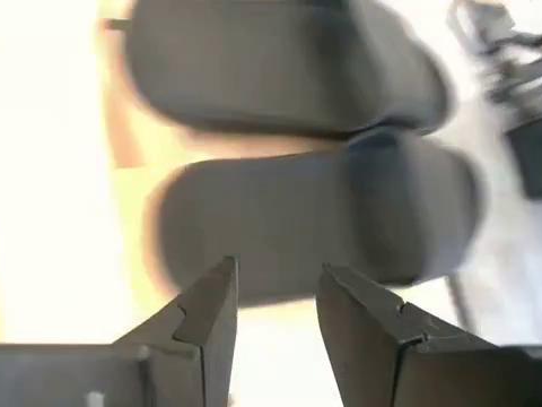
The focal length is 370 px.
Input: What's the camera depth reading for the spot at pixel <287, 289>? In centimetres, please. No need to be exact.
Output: The spot at pixel <287, 289> appears at a camera distance of 21 centimeters.
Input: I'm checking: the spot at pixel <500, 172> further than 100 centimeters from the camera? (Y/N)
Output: Y
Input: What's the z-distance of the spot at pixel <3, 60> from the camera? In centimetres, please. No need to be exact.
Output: From the lens, the spot at pixel <3, 60> is about 31 centimeters away.
